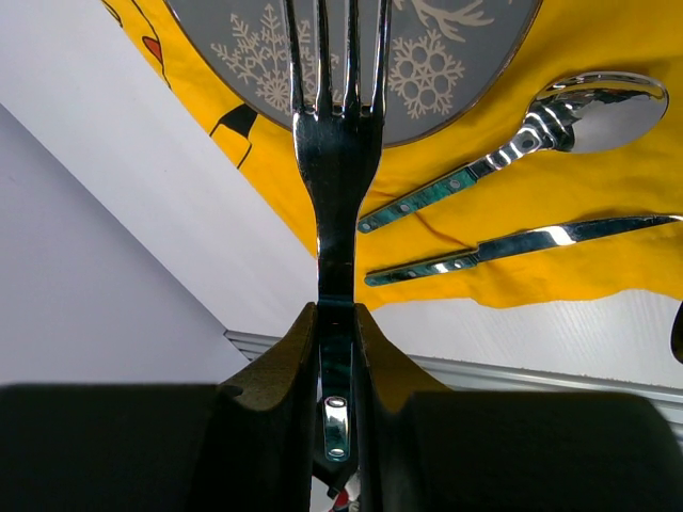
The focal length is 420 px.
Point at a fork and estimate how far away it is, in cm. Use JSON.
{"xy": [337, 138], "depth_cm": 11.4}
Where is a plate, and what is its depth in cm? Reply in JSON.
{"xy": [451, 45], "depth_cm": 19.1}
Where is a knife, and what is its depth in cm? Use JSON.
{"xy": [549, 237], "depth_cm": 25.0}
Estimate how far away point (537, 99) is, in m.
0.191
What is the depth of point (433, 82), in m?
0.208
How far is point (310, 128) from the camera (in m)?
0.114
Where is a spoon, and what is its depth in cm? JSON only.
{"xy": [599, 111], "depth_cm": 16.9}
